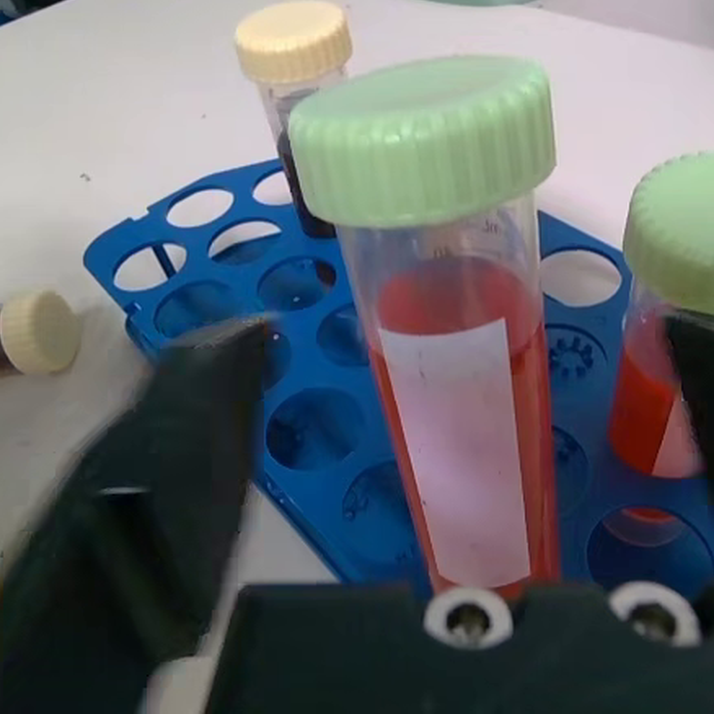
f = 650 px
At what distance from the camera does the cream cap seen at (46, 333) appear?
About 0.248 m
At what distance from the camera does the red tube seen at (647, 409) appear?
About 0.141 m
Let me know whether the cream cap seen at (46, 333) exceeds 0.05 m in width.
No
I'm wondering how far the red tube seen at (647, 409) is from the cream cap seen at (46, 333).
About 0.222 m
